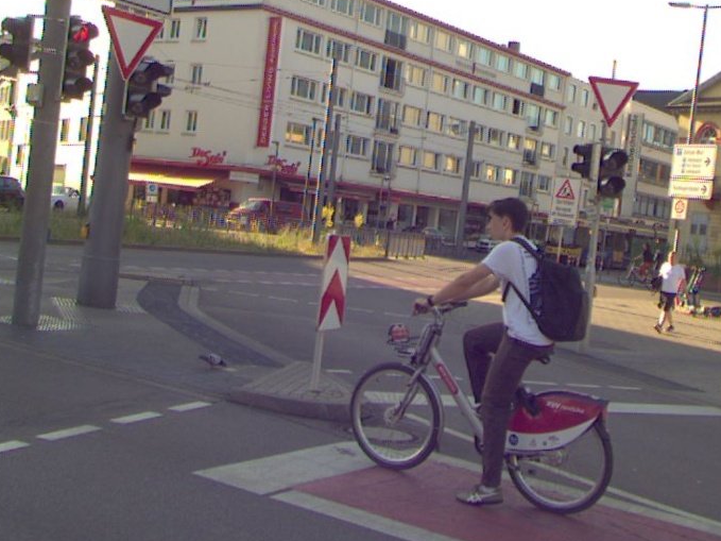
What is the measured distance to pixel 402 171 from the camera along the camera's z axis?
246 feet

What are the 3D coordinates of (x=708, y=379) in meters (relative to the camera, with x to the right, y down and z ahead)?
(4.94, 1.49, 14.88)

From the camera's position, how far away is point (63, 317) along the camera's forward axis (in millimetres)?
12304

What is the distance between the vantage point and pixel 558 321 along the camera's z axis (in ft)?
19.8

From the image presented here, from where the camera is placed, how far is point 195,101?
65.0 metres

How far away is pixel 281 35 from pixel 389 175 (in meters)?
15.8

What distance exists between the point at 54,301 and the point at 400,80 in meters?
61.6

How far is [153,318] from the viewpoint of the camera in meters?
13.5

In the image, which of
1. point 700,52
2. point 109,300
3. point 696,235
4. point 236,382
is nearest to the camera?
point 236,382

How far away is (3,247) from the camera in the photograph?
22093 mm

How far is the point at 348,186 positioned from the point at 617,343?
162 ft

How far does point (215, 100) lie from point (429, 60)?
19.2 m

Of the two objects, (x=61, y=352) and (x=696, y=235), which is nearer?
(x=61, y=352)

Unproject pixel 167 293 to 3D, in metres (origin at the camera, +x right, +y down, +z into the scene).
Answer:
(-3.17, 0.36, 17.29)

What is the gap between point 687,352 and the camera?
755 inches

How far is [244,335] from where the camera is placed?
13.1 m

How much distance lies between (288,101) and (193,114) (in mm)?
6033

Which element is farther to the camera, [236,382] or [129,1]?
[129,1]

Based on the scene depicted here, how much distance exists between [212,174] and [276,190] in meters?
4.13

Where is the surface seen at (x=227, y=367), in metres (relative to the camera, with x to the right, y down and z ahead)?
(-1.27, 0.89, 10.12)

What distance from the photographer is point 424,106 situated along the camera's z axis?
76165mm

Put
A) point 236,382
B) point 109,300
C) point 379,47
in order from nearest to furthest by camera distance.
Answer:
point 236,382, point 109,300, point 379,47

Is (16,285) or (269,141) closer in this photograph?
(16,285)
